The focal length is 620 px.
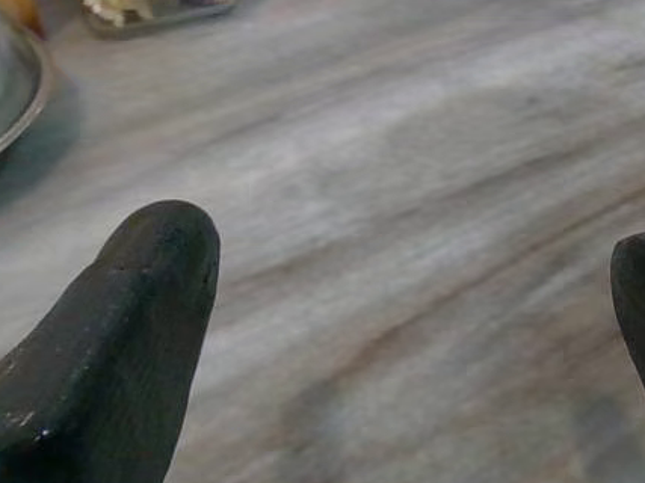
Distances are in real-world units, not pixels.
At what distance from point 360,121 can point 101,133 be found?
0.391 feet

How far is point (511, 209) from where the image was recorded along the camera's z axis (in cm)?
23.3

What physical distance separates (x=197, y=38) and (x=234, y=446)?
10.22 inches

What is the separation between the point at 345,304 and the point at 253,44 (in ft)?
0.666

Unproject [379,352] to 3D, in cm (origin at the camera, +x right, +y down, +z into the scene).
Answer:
(1.8, 3.4, 19.0)

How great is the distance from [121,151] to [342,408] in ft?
0.533

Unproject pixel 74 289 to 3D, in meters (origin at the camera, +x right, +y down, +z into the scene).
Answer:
(-0.030, 0.006, 0.076)

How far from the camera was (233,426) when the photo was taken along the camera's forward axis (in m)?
0.175

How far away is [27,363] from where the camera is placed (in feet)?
0.214

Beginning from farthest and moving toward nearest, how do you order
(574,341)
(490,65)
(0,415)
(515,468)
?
(490,65) → (574,341) → (515,468) → (0,415)

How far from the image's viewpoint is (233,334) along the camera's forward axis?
7.81 inches

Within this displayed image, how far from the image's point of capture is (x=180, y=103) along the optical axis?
306mm

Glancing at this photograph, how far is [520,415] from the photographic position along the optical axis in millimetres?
171

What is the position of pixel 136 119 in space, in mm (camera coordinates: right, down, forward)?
(-88, -58, 295)

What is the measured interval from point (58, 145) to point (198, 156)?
66 mm

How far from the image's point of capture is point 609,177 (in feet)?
0.798

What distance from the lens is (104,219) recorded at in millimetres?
244

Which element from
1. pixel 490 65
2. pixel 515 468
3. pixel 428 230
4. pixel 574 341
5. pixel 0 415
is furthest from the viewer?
pixel 490 65

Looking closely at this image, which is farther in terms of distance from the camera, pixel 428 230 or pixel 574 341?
pixel 428 230

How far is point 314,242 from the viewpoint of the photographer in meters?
0.226

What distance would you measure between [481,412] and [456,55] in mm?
220

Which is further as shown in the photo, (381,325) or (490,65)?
(490,65)

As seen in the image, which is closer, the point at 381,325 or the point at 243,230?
the point at 381,325
